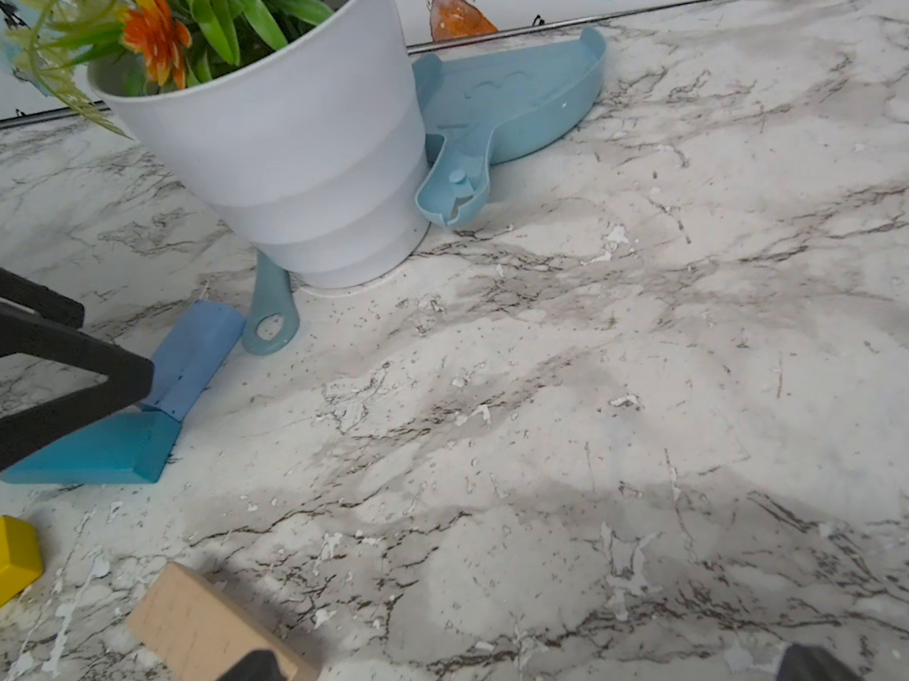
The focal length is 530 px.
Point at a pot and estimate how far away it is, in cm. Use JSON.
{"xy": [294, 141], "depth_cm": 20.7}
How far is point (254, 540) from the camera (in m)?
0.220
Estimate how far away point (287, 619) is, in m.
0.200
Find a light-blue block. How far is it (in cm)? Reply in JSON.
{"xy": [199, 341], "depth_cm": 26.8}
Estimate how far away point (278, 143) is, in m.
0.204
